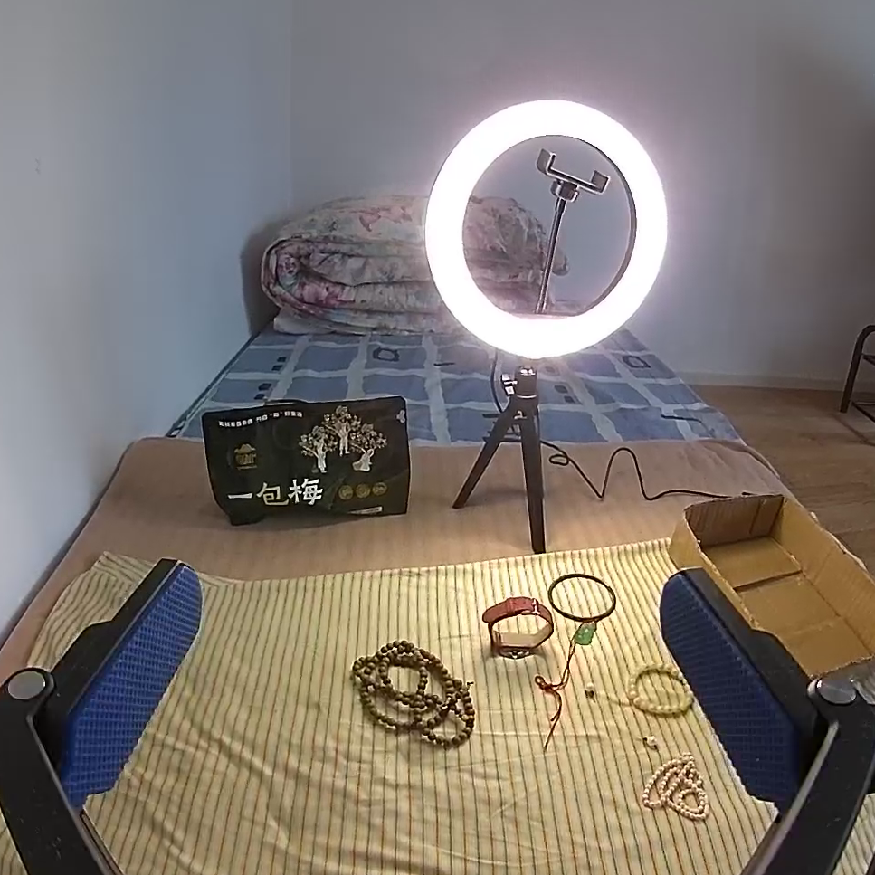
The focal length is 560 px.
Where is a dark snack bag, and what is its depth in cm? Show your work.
Pixel: (308, 461)
Opposite edges: (207, 465), (410, 454)
Apparent size = sqrt((410 - 207)**2 + (465 - 454)**2) = 203 px
Physical size ~ 23.6 cm
Depth = focal length * physical size / apparent size = 560 * 23.6 / 203 = 65.1 cm
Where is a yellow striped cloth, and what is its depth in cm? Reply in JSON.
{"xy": [288, 817], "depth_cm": 31.3}
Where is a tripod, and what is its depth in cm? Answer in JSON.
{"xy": [531, 442], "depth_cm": 60.8}
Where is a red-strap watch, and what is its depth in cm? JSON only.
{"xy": [518, 627], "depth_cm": 50.0}
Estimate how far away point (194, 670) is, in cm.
42.5
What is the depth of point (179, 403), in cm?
93.7
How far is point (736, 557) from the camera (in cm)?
56.2
